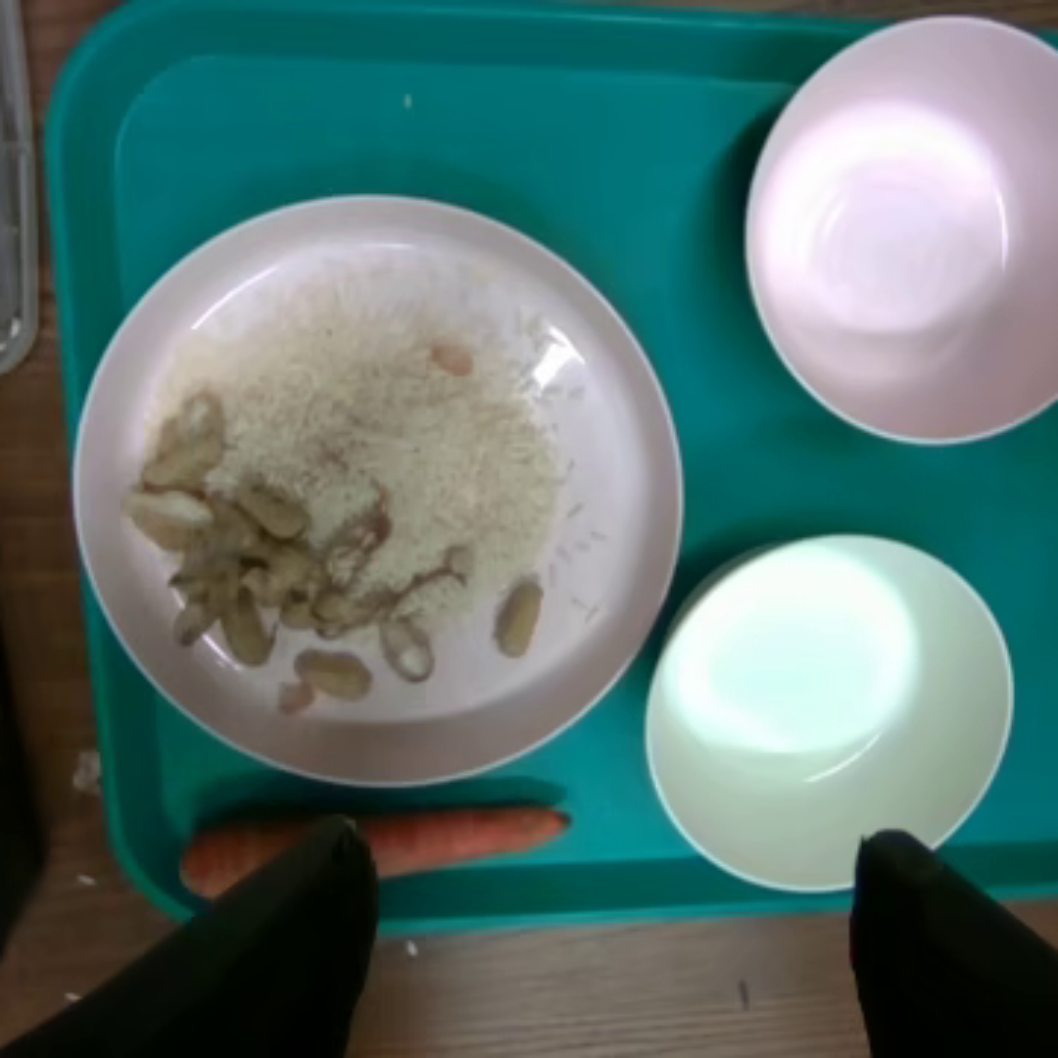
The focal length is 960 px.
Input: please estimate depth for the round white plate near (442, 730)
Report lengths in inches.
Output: 12.8 in
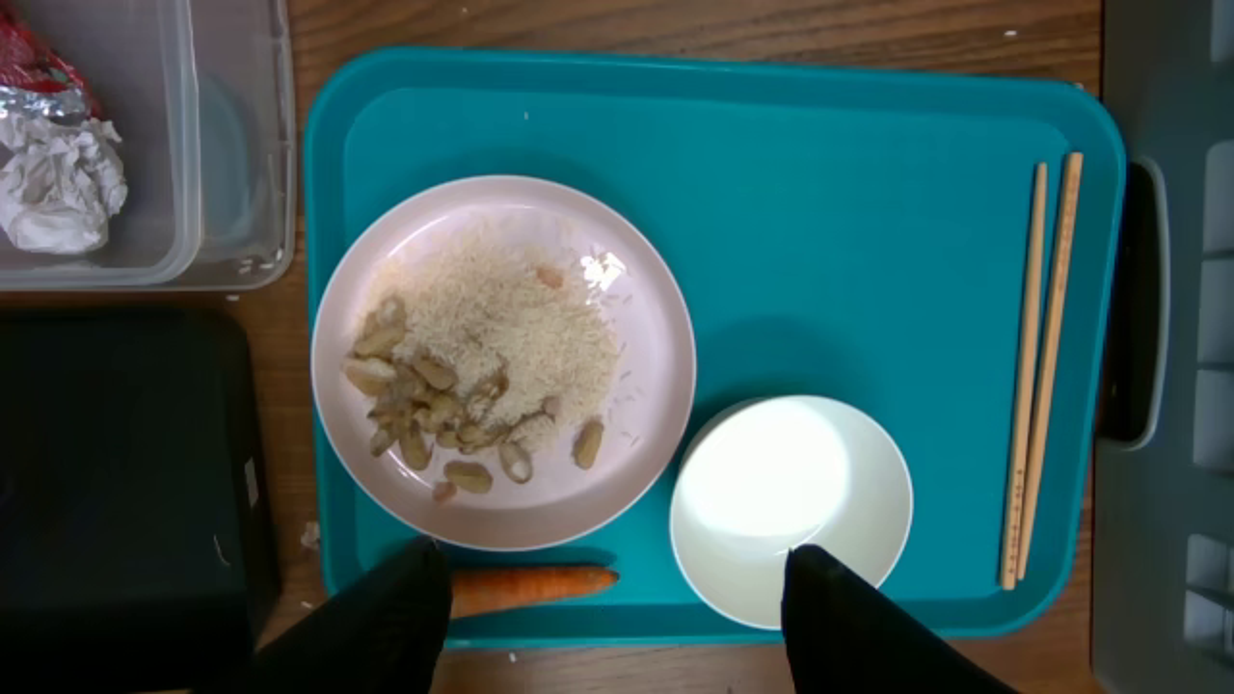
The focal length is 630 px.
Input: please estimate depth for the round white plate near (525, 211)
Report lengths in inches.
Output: 12.1 in
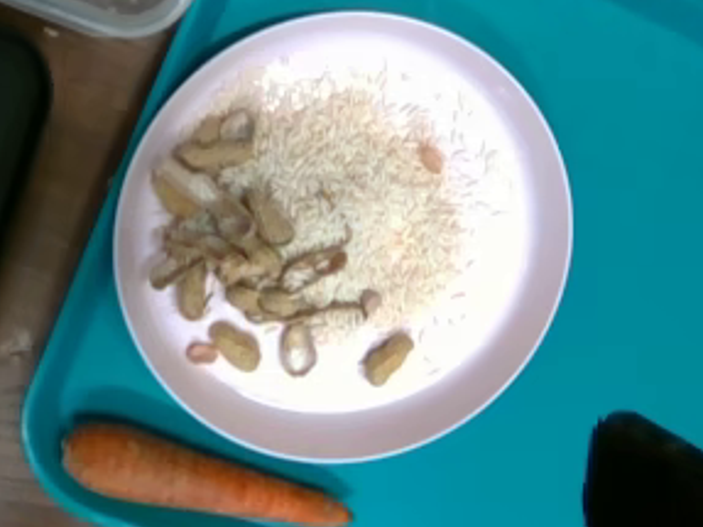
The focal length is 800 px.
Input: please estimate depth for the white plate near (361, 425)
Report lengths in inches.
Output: 13.5 in
